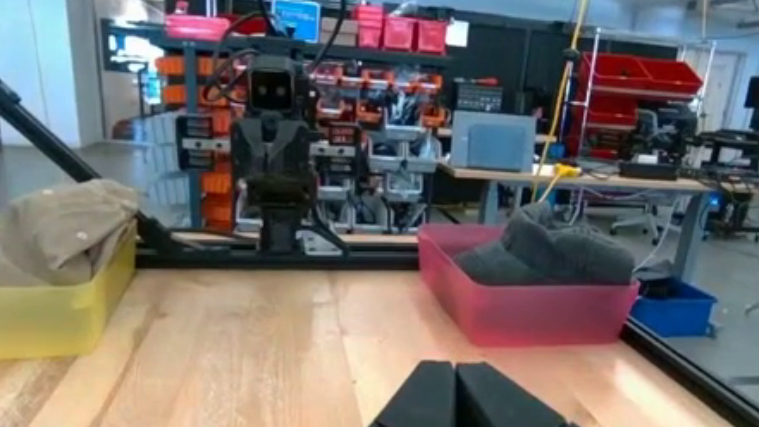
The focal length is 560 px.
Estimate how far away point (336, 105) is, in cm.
232.4
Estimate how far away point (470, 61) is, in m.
4.62
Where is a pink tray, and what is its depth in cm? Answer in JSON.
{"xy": [503, 315], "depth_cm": 55.1}
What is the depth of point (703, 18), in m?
4.78
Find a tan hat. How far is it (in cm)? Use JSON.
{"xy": [52, 240], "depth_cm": 49.2}
